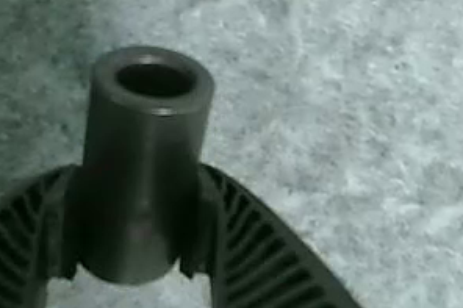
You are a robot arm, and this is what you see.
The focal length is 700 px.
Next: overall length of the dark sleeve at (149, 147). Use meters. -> Looks like 0.040 meters.
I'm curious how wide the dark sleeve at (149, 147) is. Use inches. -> Something like 0.7 inches.
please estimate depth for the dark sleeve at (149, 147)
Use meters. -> Approximately 0.107 meters.
